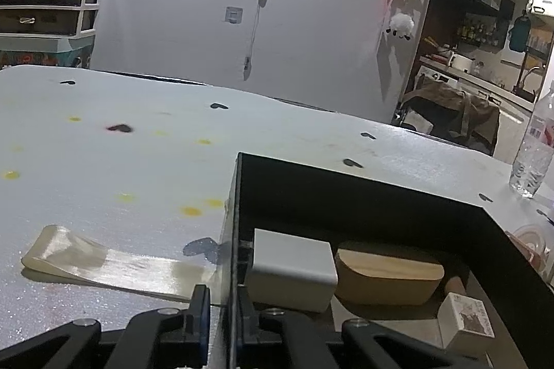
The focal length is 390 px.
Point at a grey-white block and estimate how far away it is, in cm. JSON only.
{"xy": [292, 273], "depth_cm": 21.2}
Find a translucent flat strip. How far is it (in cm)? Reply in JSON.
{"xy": [115, 262], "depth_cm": 23.1}
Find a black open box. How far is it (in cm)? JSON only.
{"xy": [367, 206], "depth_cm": 25.5}
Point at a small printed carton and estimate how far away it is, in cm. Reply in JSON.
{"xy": [470, 324], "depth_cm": 20.1}
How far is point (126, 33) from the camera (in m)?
1.24
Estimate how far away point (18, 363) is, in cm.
7.1
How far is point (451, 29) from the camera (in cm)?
297.0
